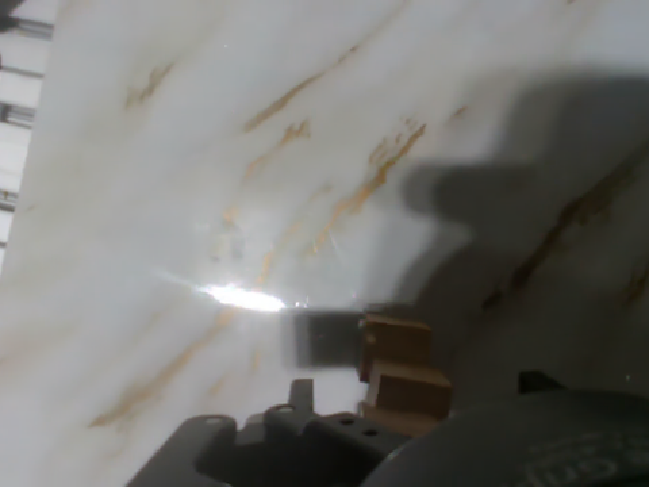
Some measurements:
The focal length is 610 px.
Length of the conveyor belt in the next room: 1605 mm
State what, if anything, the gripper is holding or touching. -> The gripper is right by two small brown wooden-looking blocks, but it isn't clear whether it is touching them.
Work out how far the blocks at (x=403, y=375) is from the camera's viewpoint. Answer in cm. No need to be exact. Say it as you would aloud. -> Twenty-six centimetres.
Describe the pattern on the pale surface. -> Marble-like with golden-brown veins
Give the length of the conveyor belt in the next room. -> The conveyor belt in the next room is 1605 mm long.
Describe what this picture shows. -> A dark gripper is near two small brown blocks on a glossy white marble-patterned surface, with a bright reflection and a large shadow across it.
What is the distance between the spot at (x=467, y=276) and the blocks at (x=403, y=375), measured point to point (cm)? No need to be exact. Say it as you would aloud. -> Eight centimetres.
